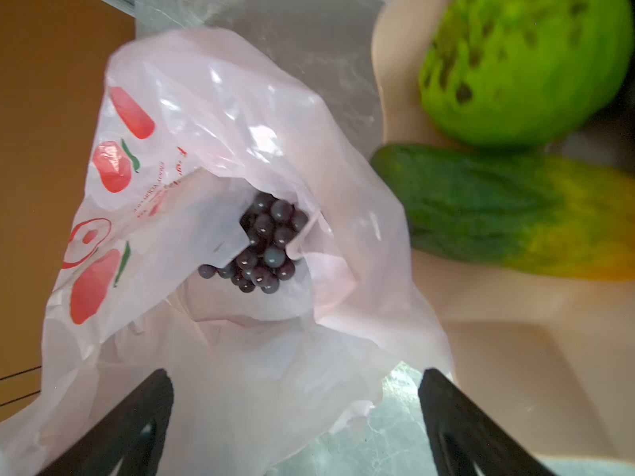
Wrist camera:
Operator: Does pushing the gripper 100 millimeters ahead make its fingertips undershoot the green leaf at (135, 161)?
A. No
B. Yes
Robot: B
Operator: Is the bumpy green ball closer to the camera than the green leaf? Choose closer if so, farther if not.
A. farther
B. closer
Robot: B
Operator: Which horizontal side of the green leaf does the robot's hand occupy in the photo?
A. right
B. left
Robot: A
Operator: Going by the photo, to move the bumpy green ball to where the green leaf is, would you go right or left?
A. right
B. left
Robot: B
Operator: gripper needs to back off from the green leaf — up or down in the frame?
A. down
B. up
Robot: A
